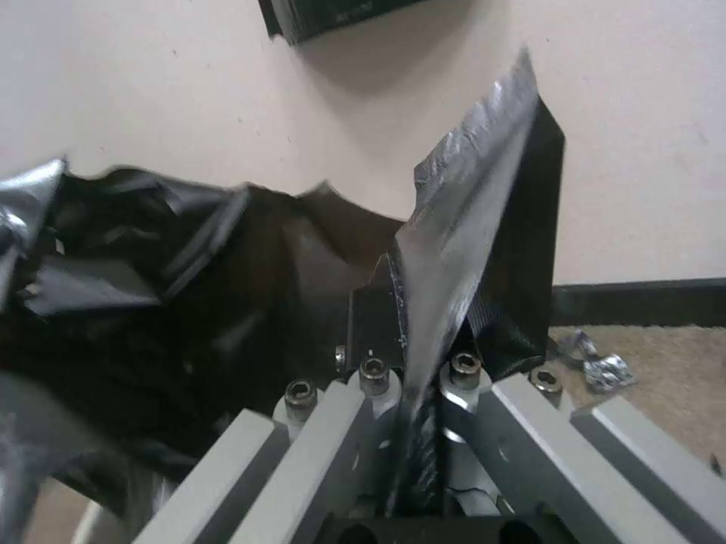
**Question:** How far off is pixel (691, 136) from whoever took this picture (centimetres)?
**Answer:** 39.7 cm

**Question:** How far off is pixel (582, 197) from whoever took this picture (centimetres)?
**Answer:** 46.4 cm

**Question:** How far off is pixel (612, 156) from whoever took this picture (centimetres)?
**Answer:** 43.1 cm

